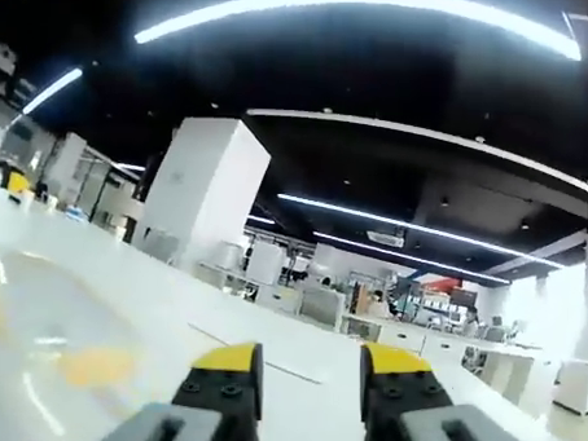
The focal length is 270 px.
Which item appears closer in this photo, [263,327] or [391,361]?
[391,361]

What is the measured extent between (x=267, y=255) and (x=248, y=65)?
2.058 m

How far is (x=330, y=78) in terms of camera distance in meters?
2.470

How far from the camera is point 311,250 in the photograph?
4885 millimetres

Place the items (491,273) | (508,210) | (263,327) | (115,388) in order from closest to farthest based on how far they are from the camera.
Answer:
(115,388), (263,327), (508,210), (491,273)

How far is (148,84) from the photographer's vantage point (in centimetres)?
325.2

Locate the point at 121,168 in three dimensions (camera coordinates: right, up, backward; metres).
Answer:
(-4.078, 1.228, -5.411)

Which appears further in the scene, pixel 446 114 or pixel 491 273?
pixel 491 273

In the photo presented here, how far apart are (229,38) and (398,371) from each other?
3.002 meters

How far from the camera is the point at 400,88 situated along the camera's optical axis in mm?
2258

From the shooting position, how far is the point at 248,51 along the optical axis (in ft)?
7.912

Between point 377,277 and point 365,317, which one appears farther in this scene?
point 377,277

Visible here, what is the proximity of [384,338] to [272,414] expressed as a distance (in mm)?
2124

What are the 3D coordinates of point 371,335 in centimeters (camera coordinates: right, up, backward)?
(69.3, -105.3, -226.4)

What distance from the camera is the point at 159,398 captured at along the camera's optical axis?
8.22 inches

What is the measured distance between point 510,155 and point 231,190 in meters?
3.318

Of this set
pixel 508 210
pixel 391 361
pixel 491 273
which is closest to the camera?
pixel 391 361

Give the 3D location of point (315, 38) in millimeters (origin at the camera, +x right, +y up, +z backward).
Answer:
(164, 1645, -2054)

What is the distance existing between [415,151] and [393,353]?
3.254 metres

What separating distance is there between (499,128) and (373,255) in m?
3.270

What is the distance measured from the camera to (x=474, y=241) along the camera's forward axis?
4.115 m

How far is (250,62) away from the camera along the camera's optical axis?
2557 mm

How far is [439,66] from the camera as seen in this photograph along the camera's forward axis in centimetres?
183.3
